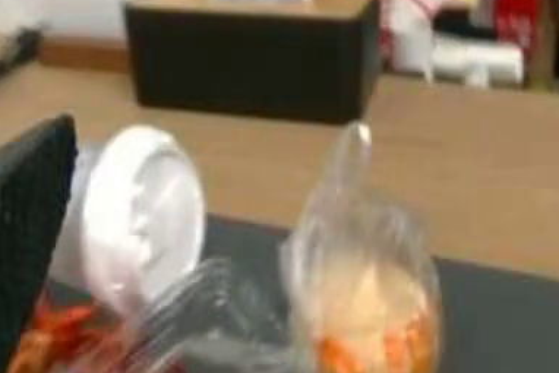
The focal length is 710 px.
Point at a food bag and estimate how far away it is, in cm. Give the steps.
Position in the image: (357, 265)
Edge pixels: (286, 286), (431, 260)
Apparent span = sqrt((431 - 286)^2 + (286 - 260)^2) = 147 px
True span: about 8.3 cm
Depth = focal length * true span / apparent span = 710 * 8.3 / 147 = 40.1 cm
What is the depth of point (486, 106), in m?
0.657
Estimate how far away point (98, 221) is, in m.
0.408
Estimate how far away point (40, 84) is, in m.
0.749
